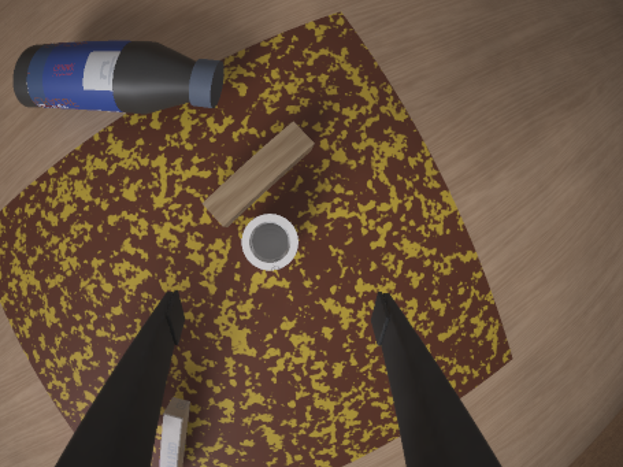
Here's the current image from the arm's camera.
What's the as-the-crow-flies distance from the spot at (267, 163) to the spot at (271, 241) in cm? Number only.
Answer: 4.9
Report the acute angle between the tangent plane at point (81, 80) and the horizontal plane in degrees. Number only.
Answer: 30
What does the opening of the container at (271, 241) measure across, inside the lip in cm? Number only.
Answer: 2.3
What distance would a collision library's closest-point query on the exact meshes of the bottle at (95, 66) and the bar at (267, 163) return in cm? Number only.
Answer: 3.9
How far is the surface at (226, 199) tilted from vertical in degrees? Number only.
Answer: 90
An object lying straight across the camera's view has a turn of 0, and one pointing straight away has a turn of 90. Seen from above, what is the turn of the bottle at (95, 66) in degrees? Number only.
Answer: 11
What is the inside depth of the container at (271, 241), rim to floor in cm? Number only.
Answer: 2.3
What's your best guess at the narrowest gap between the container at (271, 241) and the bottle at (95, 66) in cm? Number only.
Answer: 7.2
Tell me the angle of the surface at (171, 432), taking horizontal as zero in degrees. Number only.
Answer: 0
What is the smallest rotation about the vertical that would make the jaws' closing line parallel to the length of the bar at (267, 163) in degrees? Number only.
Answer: 44
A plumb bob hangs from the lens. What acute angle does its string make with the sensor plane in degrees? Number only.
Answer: 83
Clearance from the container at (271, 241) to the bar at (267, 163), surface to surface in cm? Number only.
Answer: 0.9
